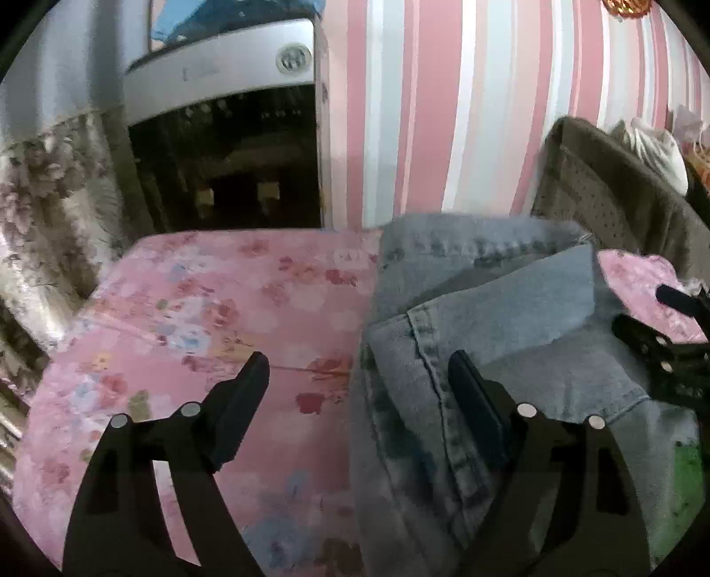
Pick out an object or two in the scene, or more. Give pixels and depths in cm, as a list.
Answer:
- grey appliance [231,133]: 35.3 cm
- pink floral bedspread [200,310]: 21.3 cm

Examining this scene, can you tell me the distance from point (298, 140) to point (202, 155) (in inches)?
6.72

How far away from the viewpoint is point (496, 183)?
0.715m

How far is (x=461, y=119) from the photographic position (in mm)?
597

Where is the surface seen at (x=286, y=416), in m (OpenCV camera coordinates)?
(-0.042, 0.081, 0.151)

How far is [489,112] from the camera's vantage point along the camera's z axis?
0.572 meters

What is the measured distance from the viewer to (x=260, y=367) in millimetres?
99

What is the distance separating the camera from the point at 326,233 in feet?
1.012

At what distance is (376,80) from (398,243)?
60.5 centimetres

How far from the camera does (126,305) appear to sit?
0.212 meters

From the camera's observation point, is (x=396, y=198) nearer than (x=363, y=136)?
No

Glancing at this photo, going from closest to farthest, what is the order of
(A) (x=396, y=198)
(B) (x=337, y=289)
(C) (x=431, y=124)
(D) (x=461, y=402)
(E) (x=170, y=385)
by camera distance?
1. (D) (x=461, y=402)
2. (E) (x=170, y=385)
3. (B) (x=337, y=289)
4. (C) (x=431, y=124)
5. (A) (x=396, y=198)

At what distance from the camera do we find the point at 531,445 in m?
0.051

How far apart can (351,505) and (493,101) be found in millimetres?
842

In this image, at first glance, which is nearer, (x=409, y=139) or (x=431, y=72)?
(x=431, y=72)

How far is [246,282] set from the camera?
0.796 ft

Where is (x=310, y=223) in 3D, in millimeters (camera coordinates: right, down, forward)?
(-82, -114, 495)

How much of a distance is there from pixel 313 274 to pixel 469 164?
659 millimetres
